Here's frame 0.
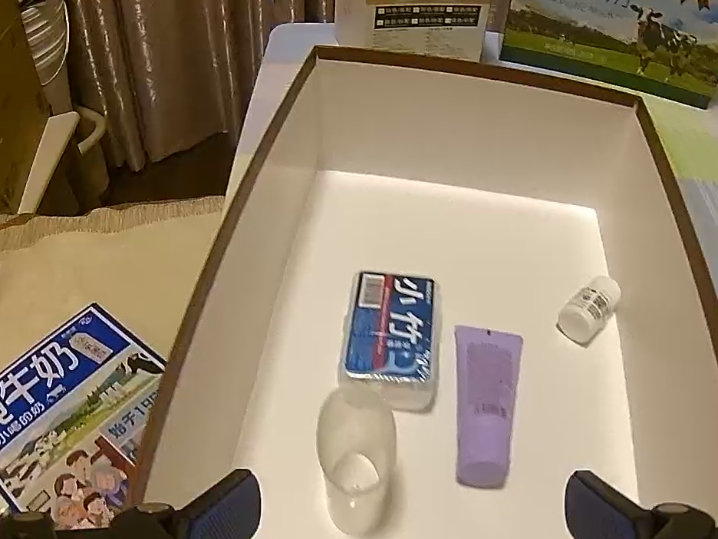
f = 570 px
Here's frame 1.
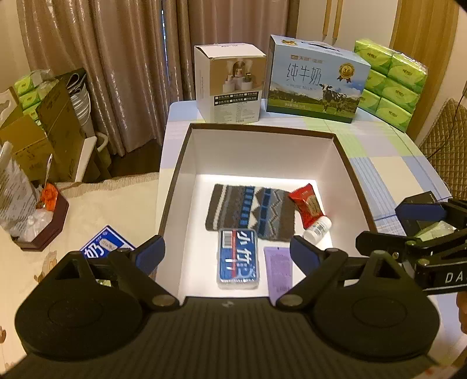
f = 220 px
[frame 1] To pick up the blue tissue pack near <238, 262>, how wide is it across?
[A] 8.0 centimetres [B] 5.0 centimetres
[B] 5.0 centimetres
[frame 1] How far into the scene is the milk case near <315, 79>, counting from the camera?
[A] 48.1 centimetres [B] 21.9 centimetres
[A] 48.1 centimetres
